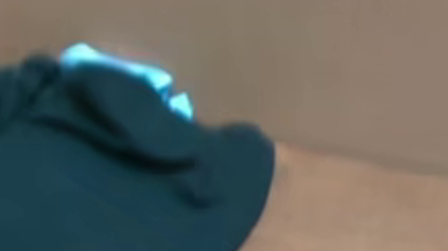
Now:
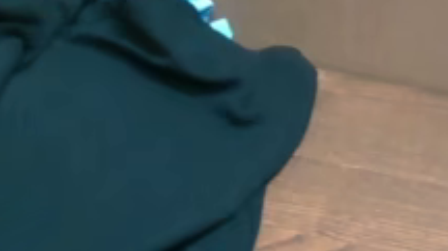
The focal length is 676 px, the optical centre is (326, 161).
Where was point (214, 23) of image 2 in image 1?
[173, 100]
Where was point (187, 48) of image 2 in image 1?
[145, 129]
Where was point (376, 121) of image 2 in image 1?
[333, 197]
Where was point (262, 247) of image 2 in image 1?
out of view
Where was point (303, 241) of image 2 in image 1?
out of view
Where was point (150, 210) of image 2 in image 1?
out of view
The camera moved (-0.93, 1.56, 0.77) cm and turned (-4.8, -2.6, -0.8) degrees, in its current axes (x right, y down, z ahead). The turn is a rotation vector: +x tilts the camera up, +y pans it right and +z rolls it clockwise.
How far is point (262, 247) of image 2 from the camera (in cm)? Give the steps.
In image 1: out of view, so can't triangulate
Depth by eye ≈ 38.9 cm
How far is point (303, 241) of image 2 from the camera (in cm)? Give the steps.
In image 1: out of view, so can't triangulate
Depth by eye ≈ 39.8 cm
